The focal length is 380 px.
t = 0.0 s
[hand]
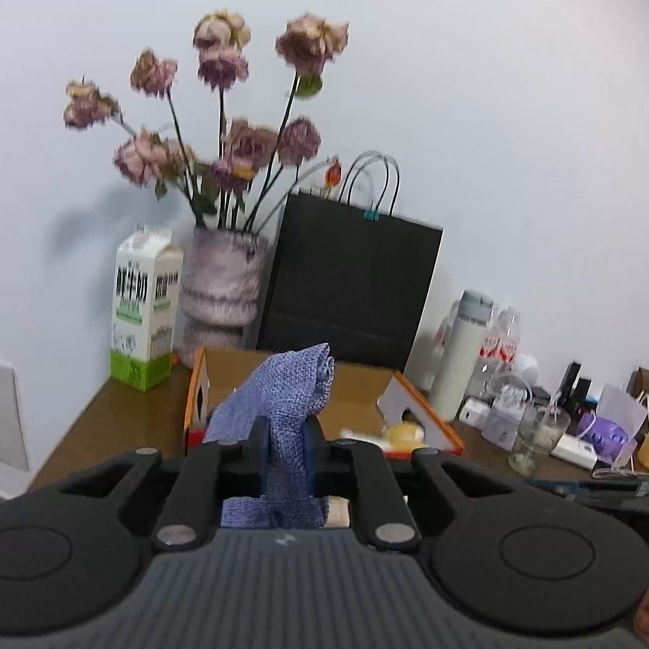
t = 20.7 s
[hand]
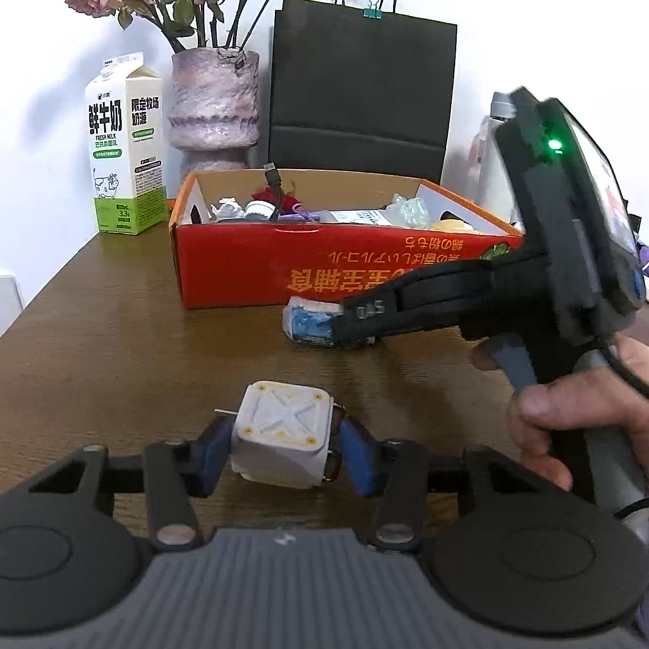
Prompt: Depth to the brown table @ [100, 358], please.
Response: 0.23 m

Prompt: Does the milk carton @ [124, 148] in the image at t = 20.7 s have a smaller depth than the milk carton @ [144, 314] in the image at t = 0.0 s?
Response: Yes

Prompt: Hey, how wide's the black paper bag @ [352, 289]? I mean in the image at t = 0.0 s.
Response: 0.25 m

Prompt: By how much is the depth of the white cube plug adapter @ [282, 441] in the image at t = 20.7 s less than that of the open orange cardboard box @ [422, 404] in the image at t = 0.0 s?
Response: 0.37 m

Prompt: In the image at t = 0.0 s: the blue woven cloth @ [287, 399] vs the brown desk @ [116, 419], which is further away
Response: The brown desk

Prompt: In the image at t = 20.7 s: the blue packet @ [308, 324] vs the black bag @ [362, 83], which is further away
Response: The black bag

